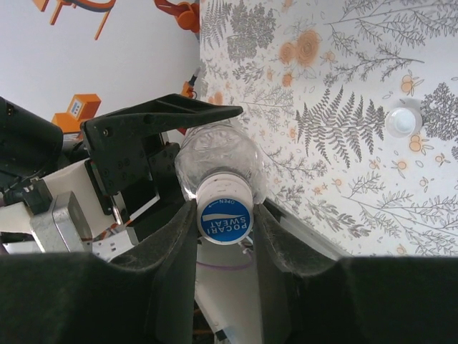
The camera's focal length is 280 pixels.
Query: Looking at the image, is the loose white cap at <402, 122> situated on the gripper's left or right? Tell me briefly.
Result: Confirmed: right.
Query: With 21 centimetres more along my pointing direction, would I still be short of the loose white cap at <402, 122>? True or false?
Result: false
